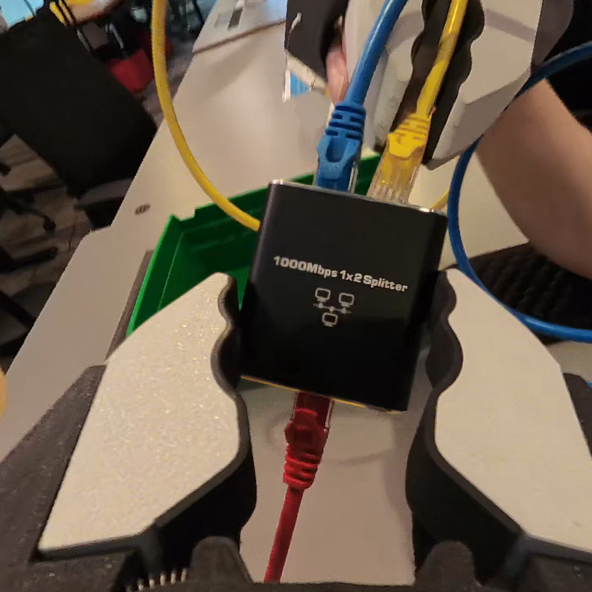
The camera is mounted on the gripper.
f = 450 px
Can you tell how far the point at (486,166) is from the camera? No need to be exact. -> ~0.36 metres.
Where along the depth axis is the point at (325,519), counting from the camera? No need to be exact. -> ~0.35 metres.
Are the camera and the point at (132,112) separated by more than 1 metre? Yes or no? -> Yes.
